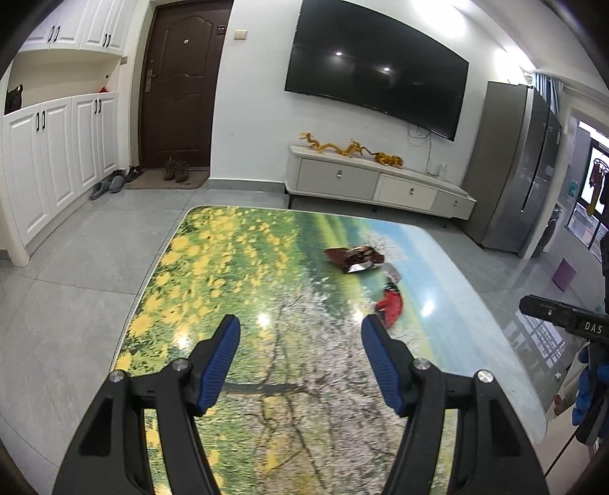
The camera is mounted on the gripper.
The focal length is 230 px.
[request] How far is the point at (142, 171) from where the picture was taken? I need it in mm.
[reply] 1942 mm
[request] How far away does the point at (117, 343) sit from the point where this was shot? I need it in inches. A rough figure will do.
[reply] 24 in
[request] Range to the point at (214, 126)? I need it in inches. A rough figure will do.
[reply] 58 in
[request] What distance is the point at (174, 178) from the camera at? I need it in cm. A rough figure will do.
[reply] 183 cm
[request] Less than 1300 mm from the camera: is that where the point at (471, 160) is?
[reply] No
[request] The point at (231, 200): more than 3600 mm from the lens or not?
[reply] No
